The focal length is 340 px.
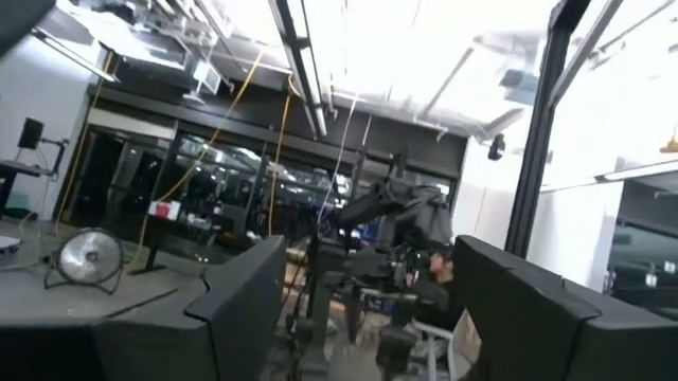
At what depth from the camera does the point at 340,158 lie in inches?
149.39

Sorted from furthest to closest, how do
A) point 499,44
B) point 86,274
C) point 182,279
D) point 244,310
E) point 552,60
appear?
point 182,279 > point 86,274 > point 499,44 > point 552,60 > point 244,310

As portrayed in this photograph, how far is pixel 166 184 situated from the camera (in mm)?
4081

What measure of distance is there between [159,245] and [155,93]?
6.124ft

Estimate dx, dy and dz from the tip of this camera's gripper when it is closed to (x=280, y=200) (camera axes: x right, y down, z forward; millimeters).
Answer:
(-698, 59, 3752)

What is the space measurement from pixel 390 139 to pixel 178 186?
100.11 inches

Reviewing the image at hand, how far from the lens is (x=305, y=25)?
1855mm

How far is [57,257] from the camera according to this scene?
309.0 centimetres

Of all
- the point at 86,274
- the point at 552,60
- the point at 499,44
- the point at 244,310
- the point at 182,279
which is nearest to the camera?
the point at 244,310

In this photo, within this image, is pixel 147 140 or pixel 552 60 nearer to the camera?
pixel 552 60

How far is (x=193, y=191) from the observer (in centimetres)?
403.4

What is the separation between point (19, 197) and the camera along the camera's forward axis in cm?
386.8

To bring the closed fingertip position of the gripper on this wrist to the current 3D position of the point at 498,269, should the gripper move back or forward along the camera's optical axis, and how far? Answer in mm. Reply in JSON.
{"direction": "back", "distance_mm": 28}

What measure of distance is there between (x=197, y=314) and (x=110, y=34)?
4608mm

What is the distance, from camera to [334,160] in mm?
3829

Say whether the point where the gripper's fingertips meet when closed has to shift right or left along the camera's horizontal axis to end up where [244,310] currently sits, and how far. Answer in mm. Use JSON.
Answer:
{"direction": "left", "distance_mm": 31}

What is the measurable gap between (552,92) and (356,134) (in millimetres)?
3166

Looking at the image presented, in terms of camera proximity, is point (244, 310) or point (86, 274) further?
point (86, 274)

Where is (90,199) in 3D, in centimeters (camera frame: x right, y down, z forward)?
(-309.7, 7.3, 419.6)

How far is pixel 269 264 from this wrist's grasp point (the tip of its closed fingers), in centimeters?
3.5

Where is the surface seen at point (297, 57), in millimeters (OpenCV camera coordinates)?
(-267, -819, 2063)

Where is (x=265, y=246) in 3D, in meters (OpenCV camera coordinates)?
(-0.022, 0.015, 0.097)

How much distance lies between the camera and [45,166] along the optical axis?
145.94 inches

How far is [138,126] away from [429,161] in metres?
3.547

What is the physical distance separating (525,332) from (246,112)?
4298 millimetres

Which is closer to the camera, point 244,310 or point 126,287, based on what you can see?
point 244,310

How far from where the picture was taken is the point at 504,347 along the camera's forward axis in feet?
0.262
